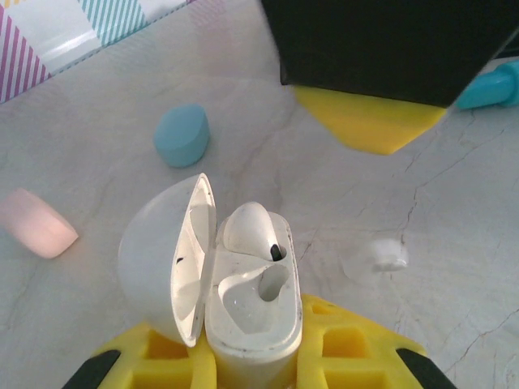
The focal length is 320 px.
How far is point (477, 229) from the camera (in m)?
0.18
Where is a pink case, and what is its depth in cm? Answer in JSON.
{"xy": [36, 226], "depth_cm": 19.8}
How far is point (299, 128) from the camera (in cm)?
27.0
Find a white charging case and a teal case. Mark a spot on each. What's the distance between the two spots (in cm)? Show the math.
White charging case: pixel (247, 299), depth ≈ 6.7 cm
Teal case: pixel (182, 134), depth ≈ 25.1 cm
Offset in the image plane ≈ 8.9 cm
Depth offset = 25.1 − 6.7 = 18.4 cm
Straight-line distance = √(offset in the image plane² + depth offset²) = √(8.9² + 18.4²) = 20.4 cm
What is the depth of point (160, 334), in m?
0.06
